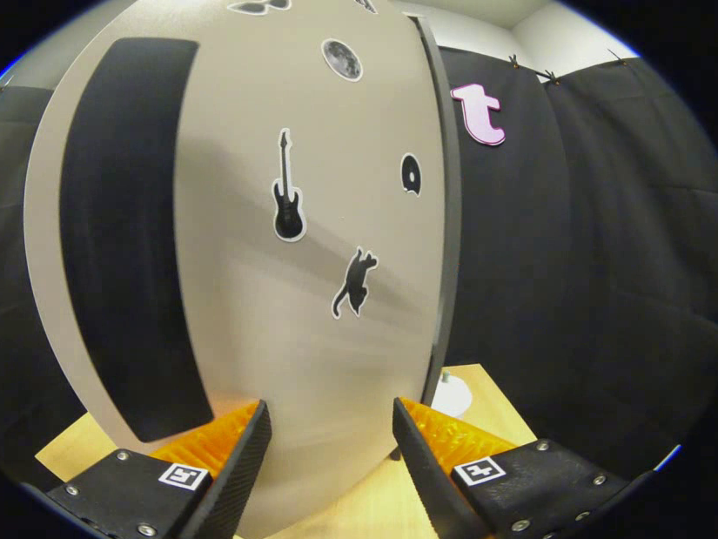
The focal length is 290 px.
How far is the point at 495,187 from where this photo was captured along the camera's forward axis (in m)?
0.848

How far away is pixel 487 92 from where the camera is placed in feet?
2.598

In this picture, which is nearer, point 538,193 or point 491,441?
point 491,441

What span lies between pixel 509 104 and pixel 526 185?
40.0cm

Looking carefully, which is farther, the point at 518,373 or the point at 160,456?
the point at 518,373

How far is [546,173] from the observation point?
835 millimetres

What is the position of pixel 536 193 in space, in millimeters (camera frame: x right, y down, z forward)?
(669, -319, 848)

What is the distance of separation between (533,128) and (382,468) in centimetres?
134.8

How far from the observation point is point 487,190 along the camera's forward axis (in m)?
0.849

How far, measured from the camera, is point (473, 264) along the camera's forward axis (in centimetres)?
88.8

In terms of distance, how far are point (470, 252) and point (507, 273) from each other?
17.5 cm

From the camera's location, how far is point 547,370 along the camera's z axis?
0.889 metres

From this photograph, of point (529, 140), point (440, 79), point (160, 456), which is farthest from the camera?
point (529, 140)

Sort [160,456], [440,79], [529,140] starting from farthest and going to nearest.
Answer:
[529,140]
[440,79]
[160,456]

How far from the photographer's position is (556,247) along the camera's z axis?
87.0 cm

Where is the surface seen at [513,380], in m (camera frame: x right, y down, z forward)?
(0.669, 0.515, 0.954)

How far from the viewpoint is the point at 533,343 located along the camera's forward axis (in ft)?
3.034

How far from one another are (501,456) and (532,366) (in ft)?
3.841

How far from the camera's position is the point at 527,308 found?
2.978ft

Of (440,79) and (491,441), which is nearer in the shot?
(491,441)

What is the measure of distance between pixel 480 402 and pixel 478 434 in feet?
2.440

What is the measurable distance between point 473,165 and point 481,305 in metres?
0.546

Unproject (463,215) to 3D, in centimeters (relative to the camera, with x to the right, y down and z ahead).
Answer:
(34.9, -20.2, 86.3)
